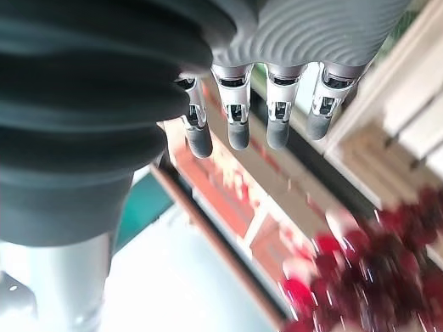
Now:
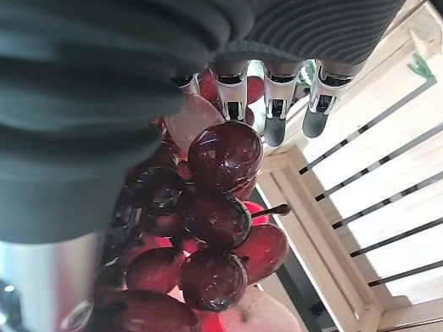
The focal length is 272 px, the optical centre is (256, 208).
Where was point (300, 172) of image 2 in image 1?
[385, 144]
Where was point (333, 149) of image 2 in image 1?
[420, 111]
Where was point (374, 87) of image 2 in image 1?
out of view
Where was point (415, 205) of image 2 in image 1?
out of view
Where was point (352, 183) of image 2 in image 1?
out of view
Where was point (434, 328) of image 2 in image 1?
out of view
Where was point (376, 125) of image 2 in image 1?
out of view
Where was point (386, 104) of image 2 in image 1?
out of view
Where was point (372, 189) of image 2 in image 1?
out of view
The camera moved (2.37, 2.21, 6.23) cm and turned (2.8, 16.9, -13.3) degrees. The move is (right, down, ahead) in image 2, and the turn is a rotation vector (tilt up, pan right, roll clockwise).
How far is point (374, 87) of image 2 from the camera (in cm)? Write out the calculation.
Match in image 1: out of view, so can't triangulate
Estimated depth ~ 52.1 cm
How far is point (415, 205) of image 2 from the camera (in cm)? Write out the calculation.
Match in image 1: out of view, so can't triangulate
Estimated depth ~ 54.1 cm
